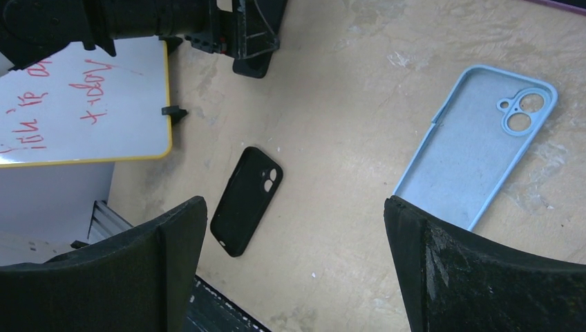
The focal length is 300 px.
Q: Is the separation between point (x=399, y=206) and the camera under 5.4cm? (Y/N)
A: N
